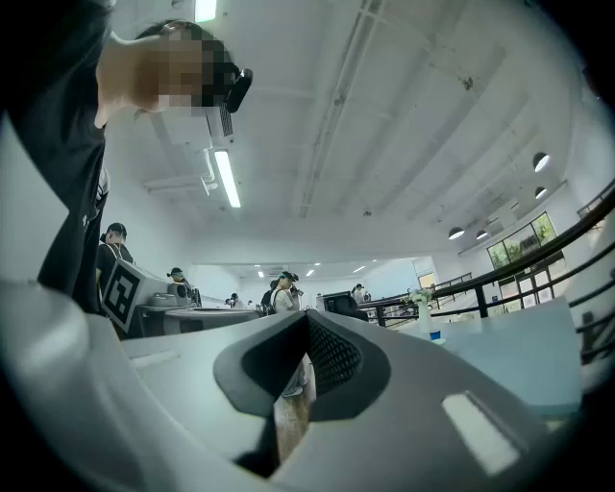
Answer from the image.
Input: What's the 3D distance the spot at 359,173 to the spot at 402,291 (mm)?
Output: 4946
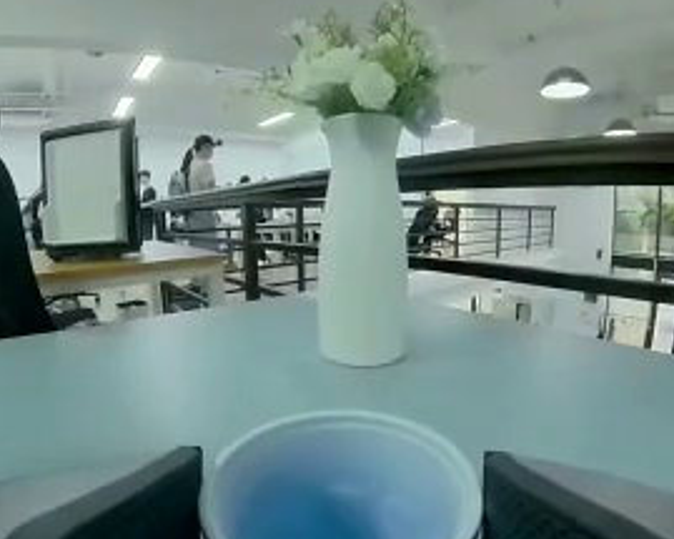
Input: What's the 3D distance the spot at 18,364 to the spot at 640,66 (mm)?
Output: 6559
